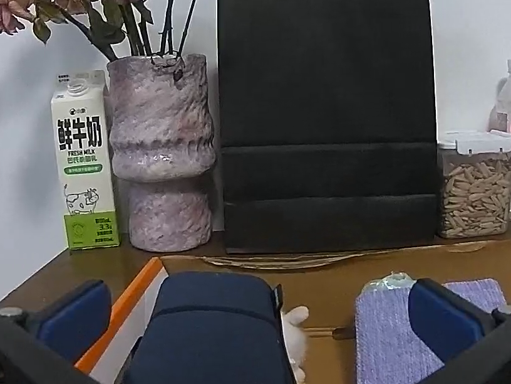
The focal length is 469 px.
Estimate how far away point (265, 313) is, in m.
0.243
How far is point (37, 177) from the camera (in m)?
0.707
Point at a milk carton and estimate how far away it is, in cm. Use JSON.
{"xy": [86, 161], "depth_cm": 59.0}
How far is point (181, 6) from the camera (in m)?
0.633
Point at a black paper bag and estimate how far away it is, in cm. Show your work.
Position in the image: (327, 111)
Edge pixels: (219, 86), (433, 76)
Size in the image = √((433 − 219)² + (86 − 76)²) = 214 px
Actual size ≈ 25.4 cm
Distance from the camera = focal length × actual size / size in the image = 469 × 25.4 / 214 = 55.7 cm
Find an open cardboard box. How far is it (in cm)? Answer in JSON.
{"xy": [390, 259], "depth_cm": 34.7}
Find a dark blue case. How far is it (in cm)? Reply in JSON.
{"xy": [211, 343], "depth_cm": 20.3}
